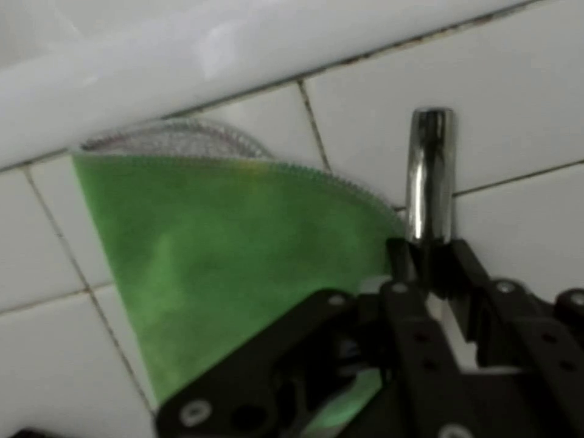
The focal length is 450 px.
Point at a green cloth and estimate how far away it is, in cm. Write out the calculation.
Location: (230, 243)
Endpoints: (113, 275), (365, 189)
Apparent size = √((365 - 113)² + (275 - 189)²) = 266 px
Actual size ≈ 9.7 cm
Distance from the camera = focal length · actual size / apparent size = 450 · 9.7 / 266 = 16.4 cm
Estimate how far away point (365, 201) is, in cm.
16.1
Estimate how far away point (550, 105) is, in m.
0.15
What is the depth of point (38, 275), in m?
0.18
